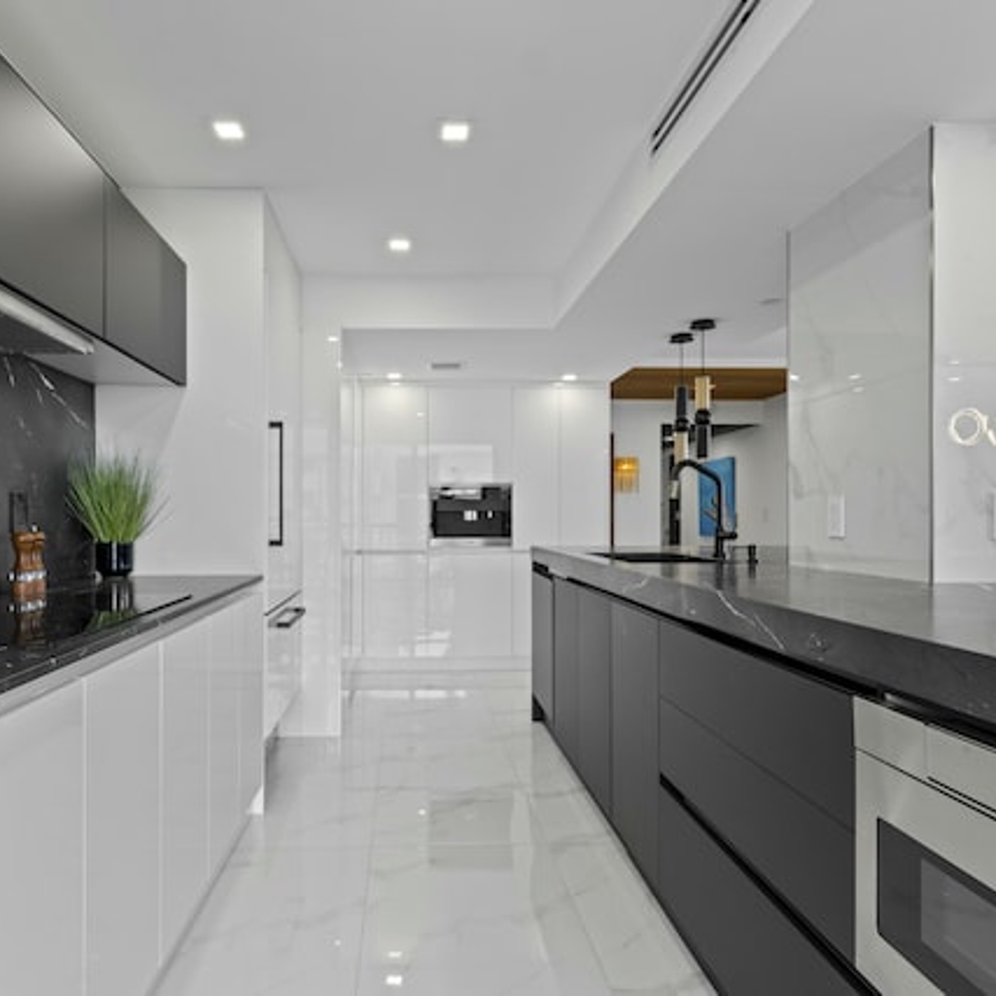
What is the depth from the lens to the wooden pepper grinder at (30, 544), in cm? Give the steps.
Edges: (24, 492), (27, 612)
Physical size parallel to the image plane ≈ 31.6 cm
Size in the image = sqrt((27 - 24)^2 + (612 - 492)^2) = 120 px
Focal length ≈ 860 px
Distance = focal length * physical size / size in the image = 860 * 31.6 / 120 = 226.5 cm
